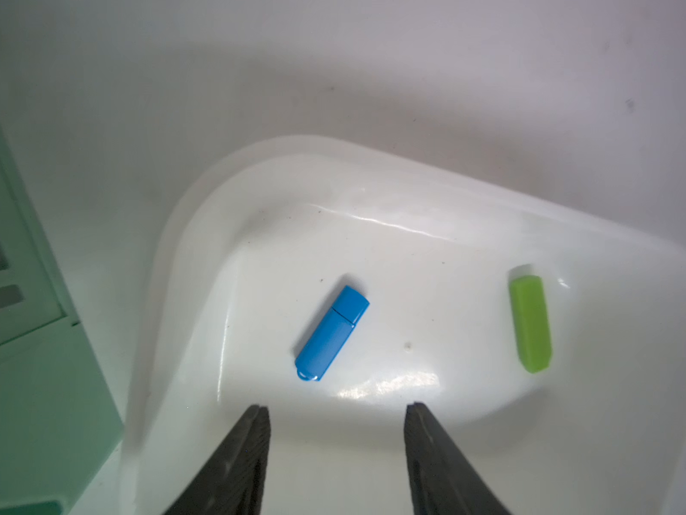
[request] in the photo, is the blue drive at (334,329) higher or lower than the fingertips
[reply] higher
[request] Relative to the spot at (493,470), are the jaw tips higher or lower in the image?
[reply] higher
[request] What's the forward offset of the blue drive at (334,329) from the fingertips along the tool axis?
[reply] 6.2 cm
